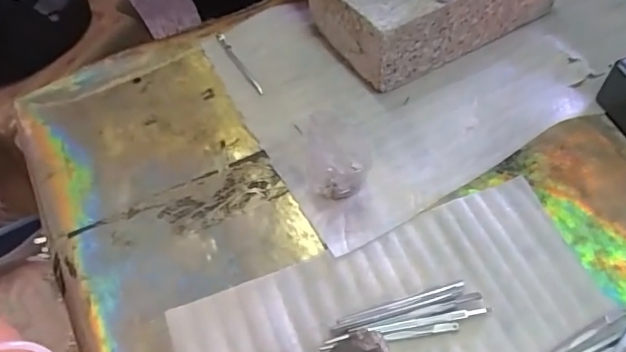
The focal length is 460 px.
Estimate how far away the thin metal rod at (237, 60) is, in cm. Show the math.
Opposite edges: (217, 34), (261, 95)
Real span ~ 8.1 cm
Span in the image = sqrt((261 - 217)**2 + (95 - 34)**2) = 75 px
Distance from the camera = focal length * real span / span in the image = 460 * 8.1 / 75 = 49.7 cm
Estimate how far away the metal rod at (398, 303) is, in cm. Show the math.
Opposite edges: (332, 327), (464, 285)
Real span ~ 10.6 cm
Span in the image = sqrt((464 - 332)**2 + (327 - 285)**2) = 139 px
Distance from the camera = focal length * real span / span in the image = 460 * 10.6 / 139 = 35.1 cm
